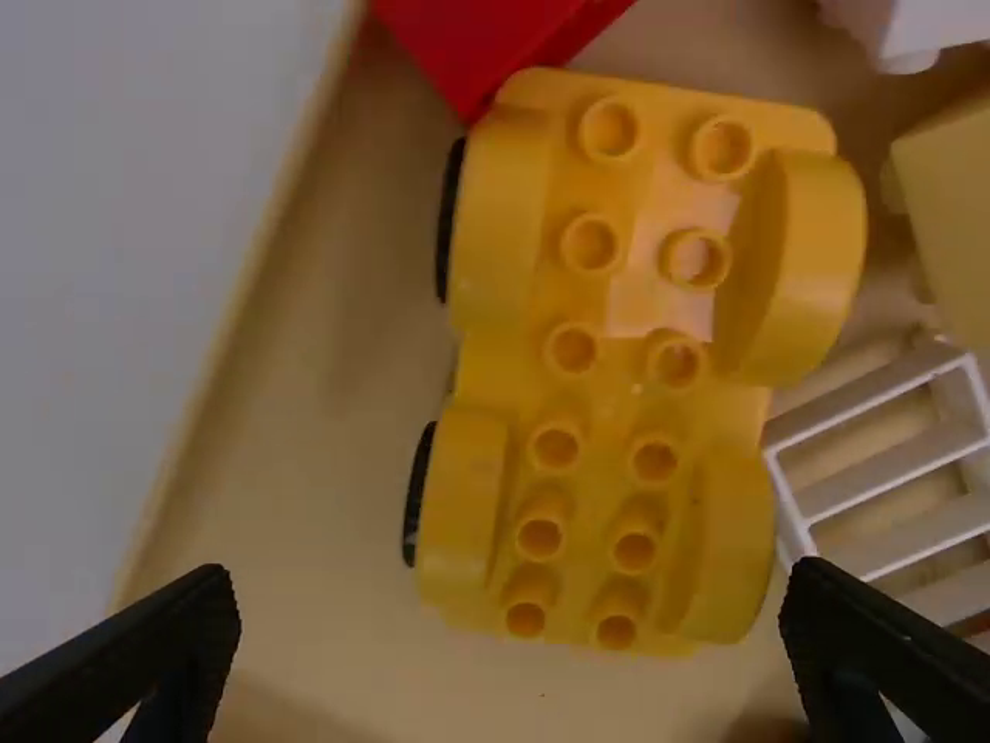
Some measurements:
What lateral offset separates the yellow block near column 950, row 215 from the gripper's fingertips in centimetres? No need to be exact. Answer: 6 to the right
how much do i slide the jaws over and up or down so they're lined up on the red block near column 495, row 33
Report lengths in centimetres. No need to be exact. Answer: 0 to the left / 8 up
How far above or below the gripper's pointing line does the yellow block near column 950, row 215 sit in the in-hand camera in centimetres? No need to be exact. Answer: 6 up
